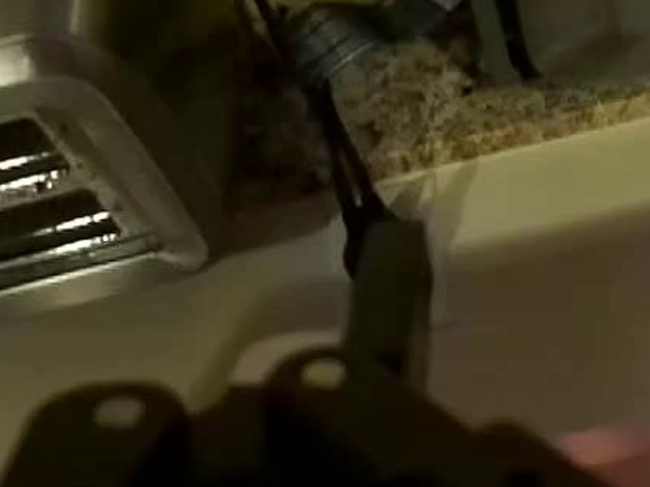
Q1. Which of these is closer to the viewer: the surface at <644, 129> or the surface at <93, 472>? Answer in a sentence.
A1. That would be the surface at <93, 472>.

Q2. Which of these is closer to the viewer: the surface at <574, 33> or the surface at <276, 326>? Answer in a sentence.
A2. That would be the surface at <574, 33>.

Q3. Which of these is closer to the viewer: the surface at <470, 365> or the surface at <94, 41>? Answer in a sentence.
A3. That would be the surface at <94, 41>.

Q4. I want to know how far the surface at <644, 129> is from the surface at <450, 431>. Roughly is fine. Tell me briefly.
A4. approx 64 centimeters

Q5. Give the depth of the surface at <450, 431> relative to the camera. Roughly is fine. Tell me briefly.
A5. 10 centimeters.

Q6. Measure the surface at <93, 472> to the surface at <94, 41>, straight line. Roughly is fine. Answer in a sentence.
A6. I get 47 centimeters.

